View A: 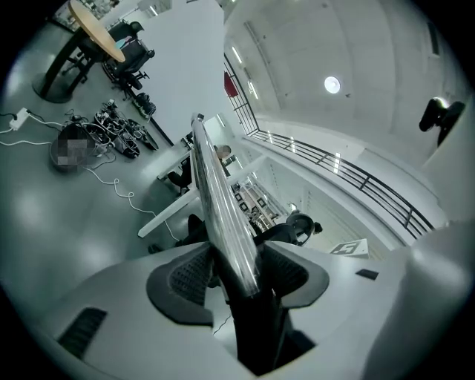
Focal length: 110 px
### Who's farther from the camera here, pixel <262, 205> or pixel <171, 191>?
pixel <262, 205>

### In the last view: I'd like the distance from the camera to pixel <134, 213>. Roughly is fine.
0.8 meters

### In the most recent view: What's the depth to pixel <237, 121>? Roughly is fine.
4.8 meters

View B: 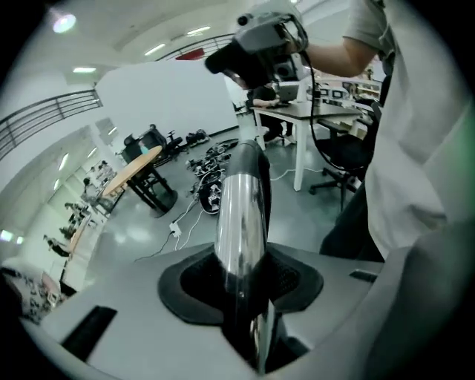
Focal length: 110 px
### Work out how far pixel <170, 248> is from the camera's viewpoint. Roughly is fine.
1.0 meters

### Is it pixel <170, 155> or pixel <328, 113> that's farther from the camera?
pixel <170, 155>

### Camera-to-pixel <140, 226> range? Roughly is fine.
1.4 meters

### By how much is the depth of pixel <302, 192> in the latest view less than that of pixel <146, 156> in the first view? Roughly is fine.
0.4 meters

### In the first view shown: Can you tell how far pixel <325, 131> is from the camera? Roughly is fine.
3.3 meters

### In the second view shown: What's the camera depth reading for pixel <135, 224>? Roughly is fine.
1.5 meters

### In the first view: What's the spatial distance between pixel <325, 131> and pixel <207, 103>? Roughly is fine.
4.3 meters

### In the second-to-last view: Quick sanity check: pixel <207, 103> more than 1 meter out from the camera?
yes

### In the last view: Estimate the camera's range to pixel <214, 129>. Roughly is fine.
3.4 meters

